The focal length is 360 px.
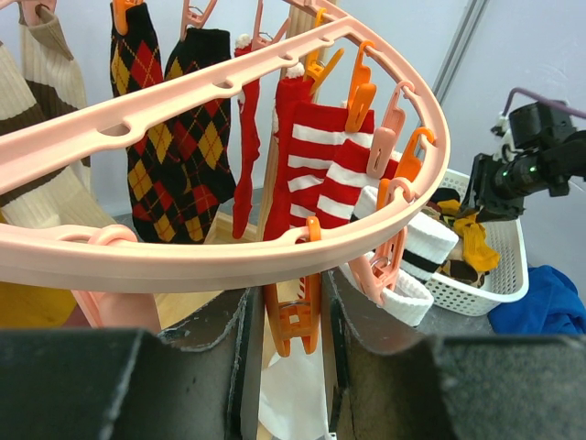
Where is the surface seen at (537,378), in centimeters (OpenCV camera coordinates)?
(2.1, 1.4, 3.2)

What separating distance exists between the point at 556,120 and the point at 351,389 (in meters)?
0.568

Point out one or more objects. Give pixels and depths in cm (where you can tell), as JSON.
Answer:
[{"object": "orange clip", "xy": [291, 321], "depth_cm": 13.9}, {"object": "hanger", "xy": [184, 266]}, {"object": "clipped socks", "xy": [175, 137]}]

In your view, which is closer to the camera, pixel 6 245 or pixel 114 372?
pixel 114 372

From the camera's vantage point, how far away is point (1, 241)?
79 millimetres

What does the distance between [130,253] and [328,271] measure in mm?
63

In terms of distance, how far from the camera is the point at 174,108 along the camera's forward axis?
14.5 centimetres

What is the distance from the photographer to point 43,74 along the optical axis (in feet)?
0.990

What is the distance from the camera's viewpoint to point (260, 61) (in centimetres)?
19.8

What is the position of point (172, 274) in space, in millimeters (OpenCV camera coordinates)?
(-33, 14, 95)

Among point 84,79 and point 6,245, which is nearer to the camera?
point 6,245

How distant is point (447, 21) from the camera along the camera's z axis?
77.3cm

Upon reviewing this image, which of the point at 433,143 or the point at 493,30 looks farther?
the point at 493,30

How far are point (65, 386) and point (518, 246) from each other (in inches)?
29.24

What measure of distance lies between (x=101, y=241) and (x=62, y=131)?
46 mm

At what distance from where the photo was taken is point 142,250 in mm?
91

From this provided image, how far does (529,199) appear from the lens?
762 millimetres

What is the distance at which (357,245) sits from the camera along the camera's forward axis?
126mm
